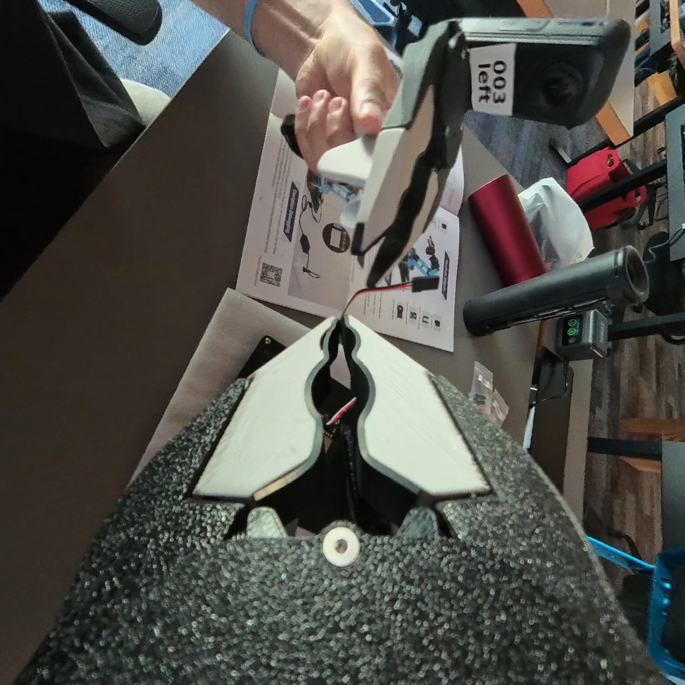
The open instruction leaflet @ (296, 238) sits 324 millimetres from the camera.
The black tube @ (553, 289) sits 333 millimetres from the camera.
The black connector @ (424, 285) sits 386 millimetres from the camera.
The green display @ (577, 333) sits 512 millimetres from the camera.
The red cylinder @ (505, 230) sits 444 millimetres from the camera.
